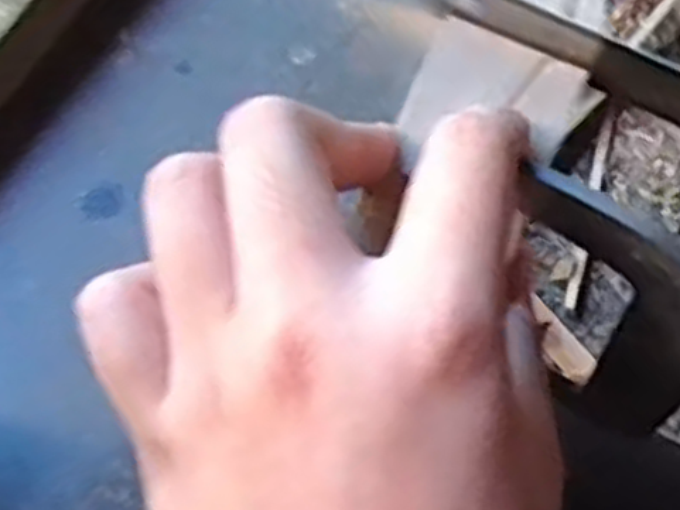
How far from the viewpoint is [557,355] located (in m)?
0.99

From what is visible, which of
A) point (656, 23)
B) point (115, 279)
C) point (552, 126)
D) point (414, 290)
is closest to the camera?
point (414, 290)

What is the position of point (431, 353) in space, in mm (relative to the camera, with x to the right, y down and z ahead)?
(16, 17, 175)

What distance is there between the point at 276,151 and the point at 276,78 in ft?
0.26

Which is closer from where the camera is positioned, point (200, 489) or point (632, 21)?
point (200, 489)

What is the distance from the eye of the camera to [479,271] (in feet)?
0.60

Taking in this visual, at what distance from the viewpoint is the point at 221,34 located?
27.6 centimetres

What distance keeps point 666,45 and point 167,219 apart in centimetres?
110.4

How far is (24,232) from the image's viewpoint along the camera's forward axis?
0.26 m

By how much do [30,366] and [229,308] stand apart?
0.07 m

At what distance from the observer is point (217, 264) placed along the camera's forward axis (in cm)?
19.6

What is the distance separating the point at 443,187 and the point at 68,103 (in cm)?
12.2

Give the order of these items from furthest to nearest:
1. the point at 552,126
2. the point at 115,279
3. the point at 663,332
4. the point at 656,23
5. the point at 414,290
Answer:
the point at 656,23 > the point at 663,332 > the point at 552,126 > the point at 115,279 > the point at 414,290

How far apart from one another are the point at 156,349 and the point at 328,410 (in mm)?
44

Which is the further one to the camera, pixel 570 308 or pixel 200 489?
pixel 570 308

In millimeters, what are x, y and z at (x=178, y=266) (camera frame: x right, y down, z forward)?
(-32, 2, 200)

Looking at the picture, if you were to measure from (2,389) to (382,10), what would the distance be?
14.1cm

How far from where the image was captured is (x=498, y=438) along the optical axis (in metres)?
0.18

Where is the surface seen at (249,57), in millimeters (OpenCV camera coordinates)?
(-24, -54, 272)

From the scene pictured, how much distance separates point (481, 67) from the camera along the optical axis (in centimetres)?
25.9

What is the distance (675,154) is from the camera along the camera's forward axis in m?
1.07

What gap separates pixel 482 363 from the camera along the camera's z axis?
0.588 ft

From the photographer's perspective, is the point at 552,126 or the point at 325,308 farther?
the point at 552,126
